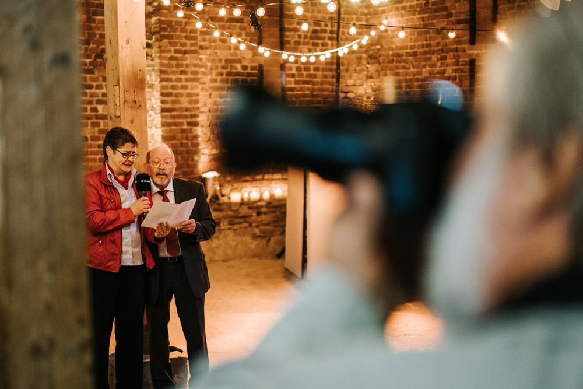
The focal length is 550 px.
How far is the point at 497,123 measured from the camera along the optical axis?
167cm

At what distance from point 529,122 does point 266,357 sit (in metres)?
1.06

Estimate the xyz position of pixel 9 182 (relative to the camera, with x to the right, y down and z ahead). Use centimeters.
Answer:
(-63, -3, 123)

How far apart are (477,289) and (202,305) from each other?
2225 mm

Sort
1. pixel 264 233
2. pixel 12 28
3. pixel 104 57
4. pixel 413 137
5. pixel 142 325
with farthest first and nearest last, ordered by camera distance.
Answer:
pixel 264 233 > pixel 104 57 > pixel 142 325 > pixel 413 137 > pixel 12 28

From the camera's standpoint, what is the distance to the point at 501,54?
5.47 ft

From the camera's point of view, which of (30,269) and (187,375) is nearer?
(30,269)

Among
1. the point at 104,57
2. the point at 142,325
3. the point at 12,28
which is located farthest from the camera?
the point at 104,57

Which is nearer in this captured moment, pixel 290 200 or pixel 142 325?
pixel 142 325

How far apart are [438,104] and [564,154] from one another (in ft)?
1.45

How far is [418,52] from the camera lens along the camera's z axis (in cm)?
747

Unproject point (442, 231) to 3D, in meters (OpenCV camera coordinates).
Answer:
(0.51, 0.13, 1.86)

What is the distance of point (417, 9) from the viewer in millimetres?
7391

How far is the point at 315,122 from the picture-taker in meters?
1.82

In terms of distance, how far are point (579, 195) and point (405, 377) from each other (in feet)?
2.39

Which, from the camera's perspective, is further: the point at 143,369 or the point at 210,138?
the point at 210,138

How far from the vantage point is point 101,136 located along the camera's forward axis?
6.38 metres

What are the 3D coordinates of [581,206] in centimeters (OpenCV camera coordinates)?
(84, 3, 159)

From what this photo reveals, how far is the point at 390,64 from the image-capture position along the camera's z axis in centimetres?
774

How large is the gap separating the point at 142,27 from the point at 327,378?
301cm

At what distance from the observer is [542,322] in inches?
61.9

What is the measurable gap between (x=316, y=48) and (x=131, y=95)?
4.39m

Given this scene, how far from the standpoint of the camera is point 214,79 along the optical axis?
7.13m
